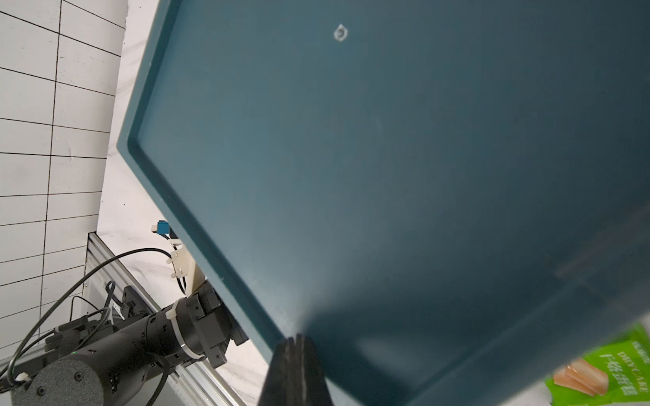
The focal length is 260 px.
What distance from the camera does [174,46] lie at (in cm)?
11.5

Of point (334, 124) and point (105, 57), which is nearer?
point (334, 124)

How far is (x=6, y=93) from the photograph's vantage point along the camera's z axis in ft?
1.316

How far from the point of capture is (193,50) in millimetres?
111

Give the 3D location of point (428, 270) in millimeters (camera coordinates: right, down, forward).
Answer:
(29, 18, 79)

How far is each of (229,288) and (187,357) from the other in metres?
0.181

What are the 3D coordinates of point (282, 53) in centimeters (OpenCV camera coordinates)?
(-1.6, -5.0, 9.4)

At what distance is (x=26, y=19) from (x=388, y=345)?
0.695m

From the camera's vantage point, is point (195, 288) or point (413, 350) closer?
point (413, 350)

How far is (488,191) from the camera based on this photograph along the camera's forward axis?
7.0 cm

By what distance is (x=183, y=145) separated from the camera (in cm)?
11.7

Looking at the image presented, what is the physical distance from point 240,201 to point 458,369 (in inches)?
3.49

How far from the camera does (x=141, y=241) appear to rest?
50.1 centimetres

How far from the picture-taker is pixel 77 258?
0.593 metres

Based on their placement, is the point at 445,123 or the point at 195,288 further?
the point at 195,288

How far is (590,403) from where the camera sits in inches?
8.97

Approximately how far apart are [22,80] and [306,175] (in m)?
0.653

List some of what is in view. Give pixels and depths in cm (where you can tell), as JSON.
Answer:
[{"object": "white cable tie", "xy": [180, 332]}, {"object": "blue plug", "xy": [162, 227]}, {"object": "small green light", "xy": [74, 352], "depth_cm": 15.5}]
